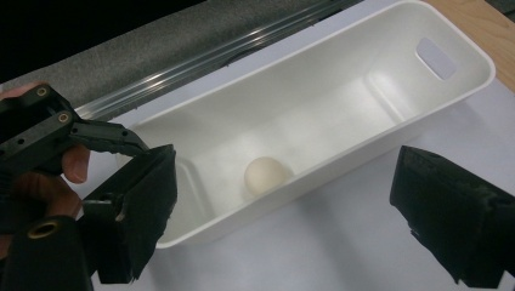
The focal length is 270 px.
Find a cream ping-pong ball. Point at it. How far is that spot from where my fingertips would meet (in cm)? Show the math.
Where the fingertips would meet: pixel (278, 160), depth: about 11.2 cm
Cream ping-pong ball: pixel (267, 173), depth: about 23.8 cm
Ahead = object depth - fingertip depth = 23.8 - 11.2 = 12.6 cm
Right of the fingertips: about 0.1 cm
Down from the fingertips: about 1.9 cm
Distance = sqrt(ahead^2 + right^2 + down^2) = sqrt(12.6^2 + 0.1^2 + 1.9^2) = 12.7 cm
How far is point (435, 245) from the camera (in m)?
0.074
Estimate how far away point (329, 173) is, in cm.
22.3
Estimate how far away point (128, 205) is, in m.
0.061
